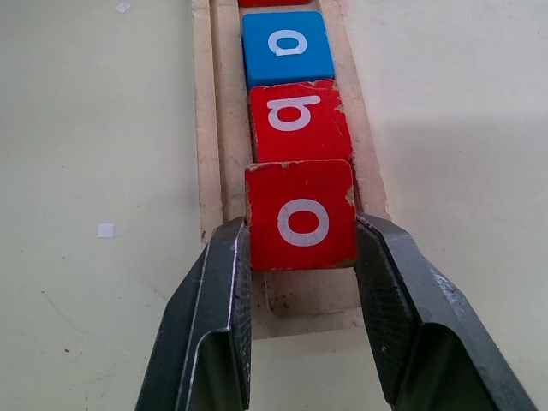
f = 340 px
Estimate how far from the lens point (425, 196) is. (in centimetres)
11.6cm
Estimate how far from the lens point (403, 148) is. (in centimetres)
12.3cm
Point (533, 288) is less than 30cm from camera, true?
yes
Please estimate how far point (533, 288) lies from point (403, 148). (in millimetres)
61mm
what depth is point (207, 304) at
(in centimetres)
6.3cm
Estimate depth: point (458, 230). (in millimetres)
112mm
